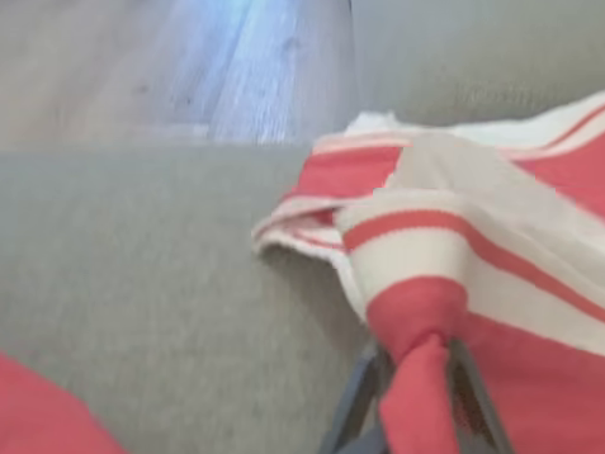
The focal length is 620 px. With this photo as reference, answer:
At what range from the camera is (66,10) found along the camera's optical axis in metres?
1.679

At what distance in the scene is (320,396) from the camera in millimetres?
156

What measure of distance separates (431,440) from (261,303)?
122 millimetres

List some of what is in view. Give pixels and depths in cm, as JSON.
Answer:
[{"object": "garment", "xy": [420, 433], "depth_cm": 7.0}]

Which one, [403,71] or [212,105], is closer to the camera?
[403,71]

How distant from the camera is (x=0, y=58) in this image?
1.419 m

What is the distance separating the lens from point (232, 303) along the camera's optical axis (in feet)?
0.622

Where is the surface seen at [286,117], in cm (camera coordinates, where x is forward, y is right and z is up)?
(117.6, -2.5, 19.6)

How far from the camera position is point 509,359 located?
11.2cm

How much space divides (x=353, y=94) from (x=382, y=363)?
47.09 inches

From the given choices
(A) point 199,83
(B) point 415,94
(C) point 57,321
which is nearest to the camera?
(C) point 57,321

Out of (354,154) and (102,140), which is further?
(102,140)

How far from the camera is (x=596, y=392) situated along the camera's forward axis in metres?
0.116

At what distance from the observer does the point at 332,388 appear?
157mm

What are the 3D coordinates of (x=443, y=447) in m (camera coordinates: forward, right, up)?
(0.068, 0.016, -0.026)

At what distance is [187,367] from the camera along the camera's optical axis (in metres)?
0.169

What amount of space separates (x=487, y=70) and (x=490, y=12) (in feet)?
0.289

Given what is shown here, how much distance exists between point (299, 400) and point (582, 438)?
0.072 meters
